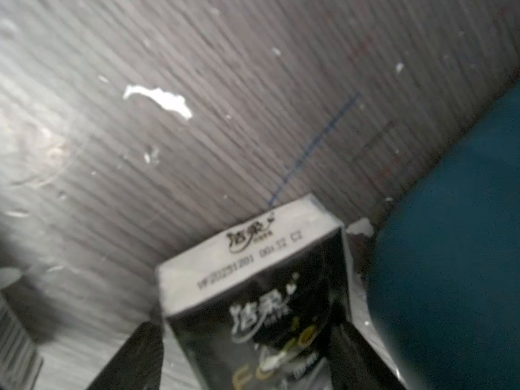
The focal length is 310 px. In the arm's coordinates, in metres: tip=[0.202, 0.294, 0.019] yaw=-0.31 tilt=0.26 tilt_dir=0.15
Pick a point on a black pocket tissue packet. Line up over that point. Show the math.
Black pocket tissue packet: at (255, 303)
Where the gripper would land: (254, 336)
Gap right in the picture ≈ -0.003 m
Gap up in the picture ≈ 0.023 m
Picture right, in the arm's axes = (cos(yaw), sin(yaw)) = (cos(-0.31), sin(-0.31)) = (0.952, -0.305)
Picture up, in the arm's axes = (-sin(yaw), cos(yaw)) = (0.305, 0.952)
Move = gap right · picture right + gap up · picture up = -0.003 · (0.952, -0.305) + 0.023 · (0.305, 0.952) = (0.004, 0.023) m
Goal = tip + move = (0.202, 0.294) + (0.004, 0.023) = (0.206, 0.317) m
Length of the move = √(0.004² + 0.023²) = 0.023 m
Lined up before the move (within 0.02 m)? 0.023 ≥ 0.02, so no
